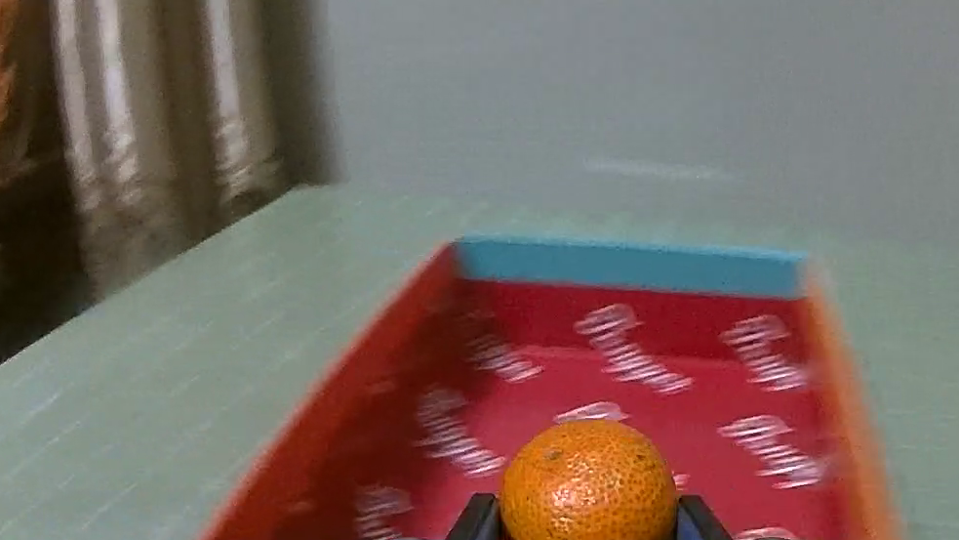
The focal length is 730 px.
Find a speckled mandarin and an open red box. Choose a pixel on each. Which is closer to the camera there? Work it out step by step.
Speckled mandarin: pixel (587, 508), depth ≈ 12.1 cm
Open red box: pixel (659, 366), depth ≈ 34.5 cm
Compare the depths: 12.1 < 34.5
Answer: speckled mandarin
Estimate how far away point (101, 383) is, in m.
0.333
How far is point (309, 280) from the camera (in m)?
0.450
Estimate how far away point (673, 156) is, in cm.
57.3
